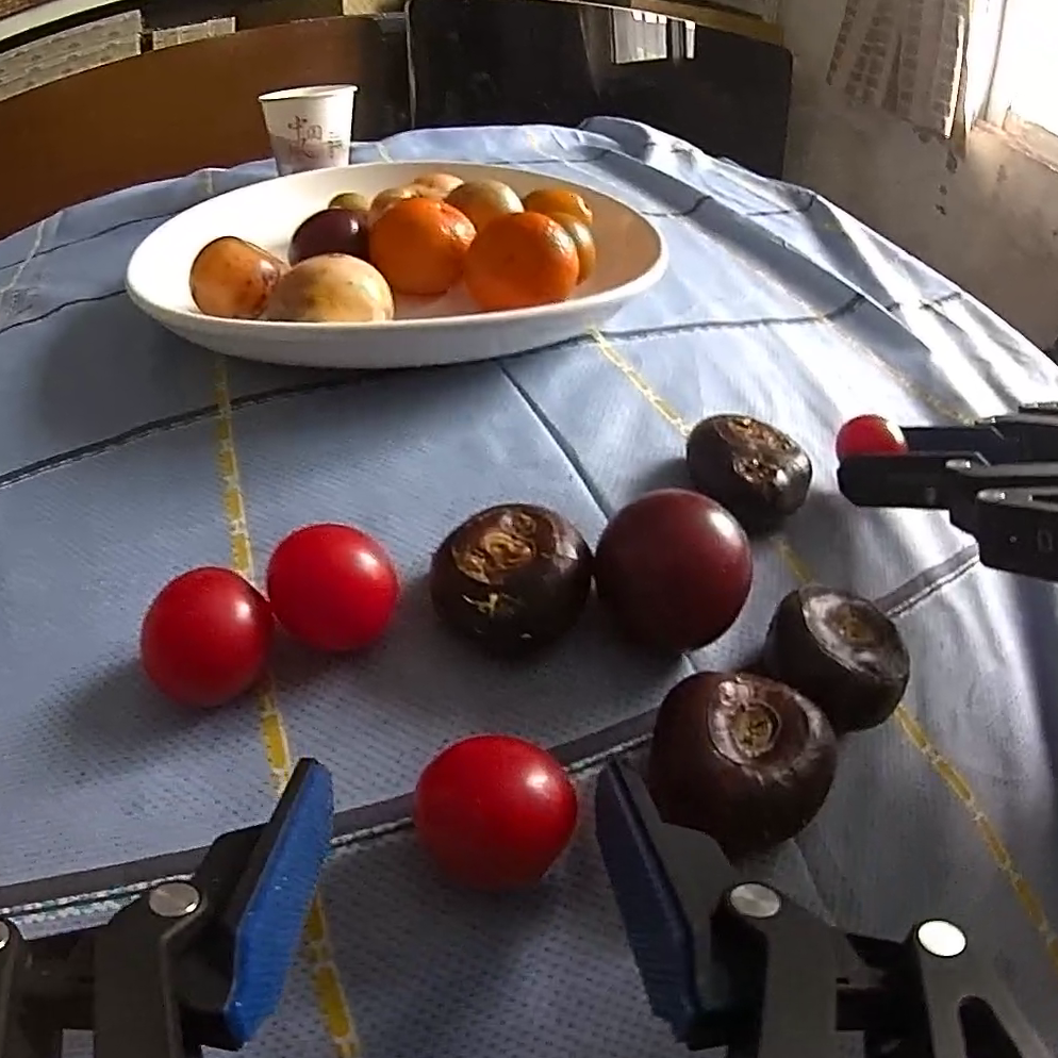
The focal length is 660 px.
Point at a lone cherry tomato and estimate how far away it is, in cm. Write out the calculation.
Pixel: (496, 810)
Edge pixels: (413, 812), (578, 812)
Size in pixels = 578 - 413 = 165 px
True size ~ 3.0 cm
Distance from the camera = focal length * true size / size in pixels = 660 * 3.0 / 165 = 12.0 cm
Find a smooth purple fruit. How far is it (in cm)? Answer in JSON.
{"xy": [672, 568], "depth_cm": 14.2}
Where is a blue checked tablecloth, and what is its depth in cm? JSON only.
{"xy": [47, 510], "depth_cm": 19.2}
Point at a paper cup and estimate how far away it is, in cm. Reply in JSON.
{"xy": [308, 129], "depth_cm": 36.8}
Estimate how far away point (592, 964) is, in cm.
11.3
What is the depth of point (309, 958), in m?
0.114
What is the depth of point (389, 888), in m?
0.124
